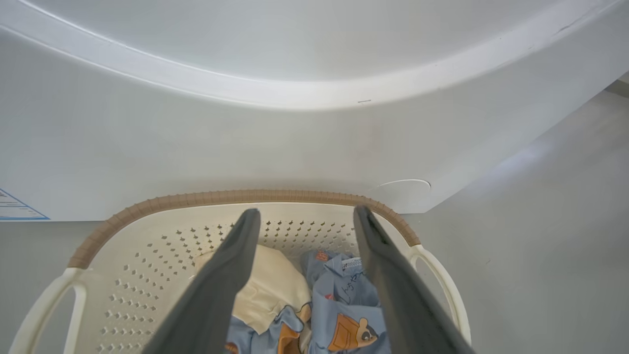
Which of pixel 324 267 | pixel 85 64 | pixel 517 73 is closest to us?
pixel 85 64

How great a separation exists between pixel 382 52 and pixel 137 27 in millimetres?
133

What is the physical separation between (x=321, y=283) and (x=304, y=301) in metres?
0.021

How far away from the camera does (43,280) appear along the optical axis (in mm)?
228

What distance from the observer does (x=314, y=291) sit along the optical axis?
7.95 inches

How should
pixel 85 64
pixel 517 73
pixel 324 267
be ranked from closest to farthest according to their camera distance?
pixel 85 64, pixel 517 73, pixel 324 267

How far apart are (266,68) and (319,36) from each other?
0.036 meters

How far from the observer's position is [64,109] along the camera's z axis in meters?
0.136

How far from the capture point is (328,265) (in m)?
0.224

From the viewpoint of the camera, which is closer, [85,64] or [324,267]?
[85,64]

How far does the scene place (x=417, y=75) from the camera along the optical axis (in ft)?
0.521

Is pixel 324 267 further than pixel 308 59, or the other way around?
pixel 324 267

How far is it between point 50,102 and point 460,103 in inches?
10.36

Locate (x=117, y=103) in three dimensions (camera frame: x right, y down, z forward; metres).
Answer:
(-0.114, -0.037, 0.139)

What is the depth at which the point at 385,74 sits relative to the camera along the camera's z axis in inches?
6.22

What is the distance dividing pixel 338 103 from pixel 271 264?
0.517 feet

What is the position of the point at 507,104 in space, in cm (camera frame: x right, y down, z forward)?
(15.6, -5.0, 18.9)

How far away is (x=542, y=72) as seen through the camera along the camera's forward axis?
0.525 ft

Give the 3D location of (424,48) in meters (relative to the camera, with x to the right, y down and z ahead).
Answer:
(0.069, -0.073, 0.148)

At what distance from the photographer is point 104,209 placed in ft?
0.809

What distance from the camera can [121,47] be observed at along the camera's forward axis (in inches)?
4.77

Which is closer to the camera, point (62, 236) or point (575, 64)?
point (575, 64)

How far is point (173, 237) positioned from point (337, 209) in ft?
0.462
